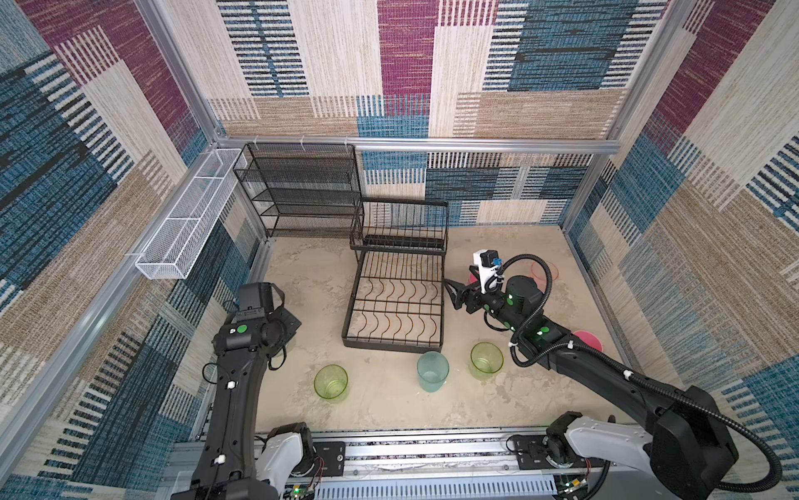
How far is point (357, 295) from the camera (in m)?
1.02
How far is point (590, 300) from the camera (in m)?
1.04
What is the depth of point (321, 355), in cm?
91.7
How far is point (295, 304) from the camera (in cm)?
102.4
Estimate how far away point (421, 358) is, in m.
0.79
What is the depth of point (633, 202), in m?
0.90
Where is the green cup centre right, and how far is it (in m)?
(487, 358), 0.897 m
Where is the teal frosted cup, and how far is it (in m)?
(433, 369), 0.862 m
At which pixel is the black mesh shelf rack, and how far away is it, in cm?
(299, 189), 112.8 cm
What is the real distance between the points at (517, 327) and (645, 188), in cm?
57.8
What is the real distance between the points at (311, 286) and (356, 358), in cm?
30.7
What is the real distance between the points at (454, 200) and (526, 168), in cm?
26.8
